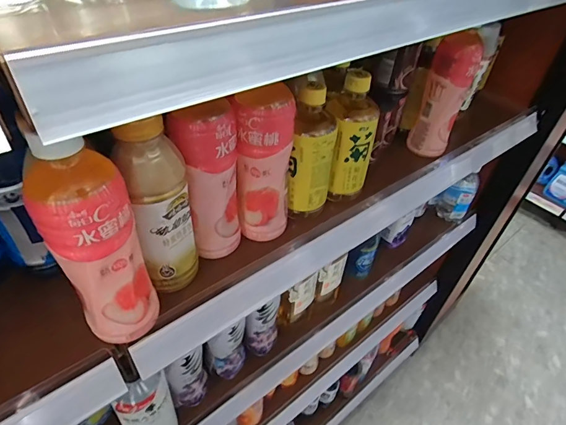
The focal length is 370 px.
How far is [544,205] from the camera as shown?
186.9 centimetres

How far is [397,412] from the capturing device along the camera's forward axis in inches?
50.79

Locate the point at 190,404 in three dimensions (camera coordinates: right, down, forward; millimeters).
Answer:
(-141, 292, 569)

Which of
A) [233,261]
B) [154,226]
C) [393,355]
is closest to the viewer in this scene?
[154,226]

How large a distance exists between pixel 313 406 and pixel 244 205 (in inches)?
31.40

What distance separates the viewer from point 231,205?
416 millimetres

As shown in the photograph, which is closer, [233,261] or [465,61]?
[233,261]

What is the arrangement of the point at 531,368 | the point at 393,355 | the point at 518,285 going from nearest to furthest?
the point at 393,355, the point at 531,368, the point at 518,285

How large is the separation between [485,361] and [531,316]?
0.367m

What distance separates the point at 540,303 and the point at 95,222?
6.485ft

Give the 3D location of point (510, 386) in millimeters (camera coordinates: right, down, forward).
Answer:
(844, 644, 1387)

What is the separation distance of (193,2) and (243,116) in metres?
0.117

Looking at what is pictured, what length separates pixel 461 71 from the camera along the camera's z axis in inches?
21.25

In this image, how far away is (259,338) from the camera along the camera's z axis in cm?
62.1

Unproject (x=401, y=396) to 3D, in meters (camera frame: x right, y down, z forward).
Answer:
(0.433, 0.671, 1.367)

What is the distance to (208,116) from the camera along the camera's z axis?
1.126 feet

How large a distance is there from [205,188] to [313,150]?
0.131 meters

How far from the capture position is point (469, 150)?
0.656 metres

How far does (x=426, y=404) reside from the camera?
1.367 metres

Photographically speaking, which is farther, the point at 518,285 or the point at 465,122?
the point at 518,285

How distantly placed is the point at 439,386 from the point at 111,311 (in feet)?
4.649

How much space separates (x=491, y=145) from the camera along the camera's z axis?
2.254 feet

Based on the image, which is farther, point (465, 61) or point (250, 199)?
point (465, 61)
